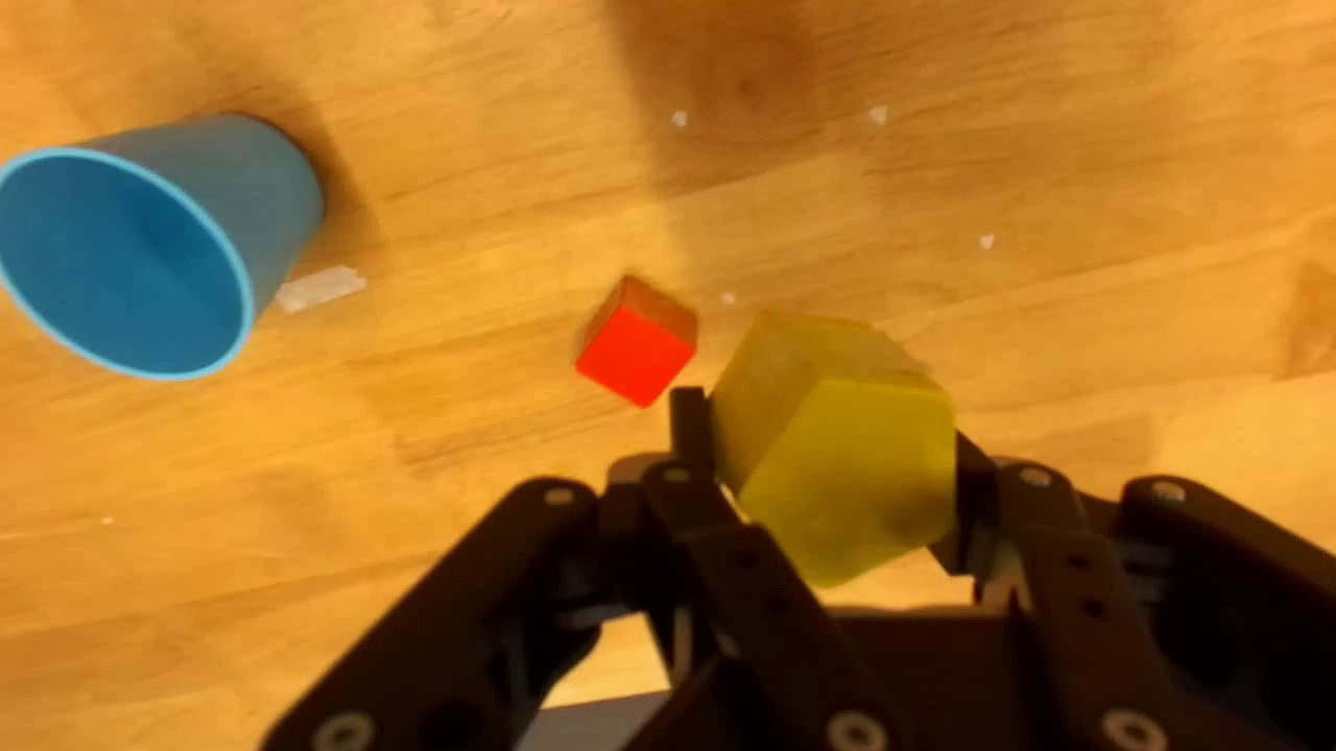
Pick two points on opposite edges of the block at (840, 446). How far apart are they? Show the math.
Physical size ≈ 5.3 cm
Edge pixels: (743, 339), (928, 544)
Size in pixels = sqrt((928 - 743)^2 + (544 - 339)^2) = 276 px
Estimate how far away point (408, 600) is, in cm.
9.5
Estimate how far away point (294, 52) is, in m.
0.284
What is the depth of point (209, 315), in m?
0.298
